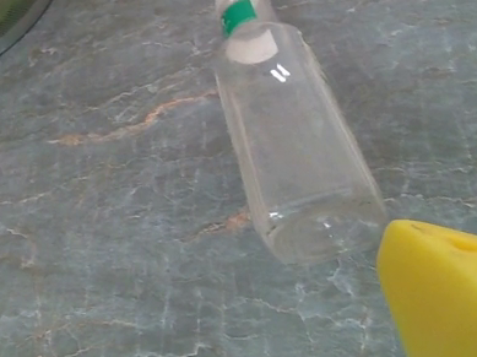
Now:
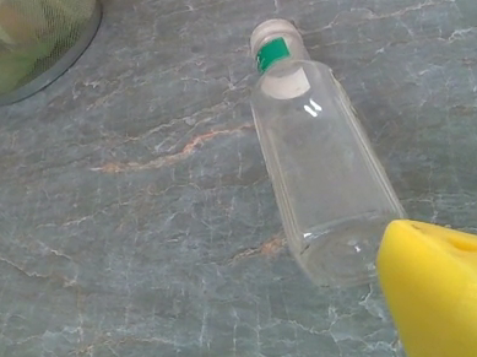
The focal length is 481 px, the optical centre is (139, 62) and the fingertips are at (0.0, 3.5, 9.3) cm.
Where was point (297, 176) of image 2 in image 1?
[263, 146]
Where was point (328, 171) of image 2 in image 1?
[296, 141]
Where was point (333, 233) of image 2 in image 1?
[303, 211]
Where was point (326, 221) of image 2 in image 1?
[296, 198]
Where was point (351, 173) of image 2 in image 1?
[320, 144]
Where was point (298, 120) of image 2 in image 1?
[265, 86]
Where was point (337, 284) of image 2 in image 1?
[306, 261]
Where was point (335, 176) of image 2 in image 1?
[304, 146]
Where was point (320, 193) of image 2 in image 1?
[288, 167]
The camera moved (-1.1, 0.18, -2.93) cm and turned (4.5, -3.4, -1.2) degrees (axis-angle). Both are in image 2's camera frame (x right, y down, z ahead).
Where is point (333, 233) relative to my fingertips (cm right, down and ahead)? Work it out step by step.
Match in image 1: (303, 211)
Lens distortion: small
With the camera's turn undone = (303, 211) rotated by (-4.5, 3.4, 1.2) degrees = (337, 261)
Disparity in y = 261 − 233 = 28 px
Pixels from centre = 261 − 62 = 199 px
Depth = (focal length × move down − pixels from centre × move ahead) / disparity = (481 × 0.18 − 199 × (-2.93)) / 28 = (86.58 − (-583.07)) / 28 = 669.65 / 28 = 23.9 cm
Right of the camera = (x − centre x) × depth / focal length = (333 − 139) × 23.9 / 481 = 9.6 cm
Down from the camera = (y − centre y) × depth / focal length = (233 − 62) × 23.9 / 481 = 8.5 cm
Offset = (right, down, depth) − fingertips = (9.6, 8.5, 23.9) − (0.0, 3.5, 9.3) = (9.6, 5.0, 14.6) cm
Is that point where the fingertips would close? no
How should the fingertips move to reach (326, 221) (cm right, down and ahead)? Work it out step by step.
Match in image 1: (296, 198)
Lens distortion: small
With the camera's turn undone = (296, 198) rotated by (-4.5, 3.4, 1.2) degrees = (329, 247)
Disparity in y = 247 − 221 = 26 px
Pixels from centre = 247 − 62 = 185 px
Depth = (focal length × move down − pixels from centre × move ahead) / disparity = (481 × 0.18 − 185 × (-2.93)) / 26 = (86.58 − (-542.05)) / 26 = 628.63 / 26 = 24.2 cm
Right of the camera = (x − centre x) × depth / focal length = (326 − 139) × 24.2 / 481 = 9.4 cm
Down from the camera = (y − centre y) × depth / focal length = (221 − 62) × 24.2 / 481 = 8.0 cm
Offset = (right, down, depth) − fingertips = (9.4, 8.0, 24.2) − (0.0, 3.5, 9.3) = (9.4, 4.5, 14.9) cm
Is that point where the fingertips would close? no
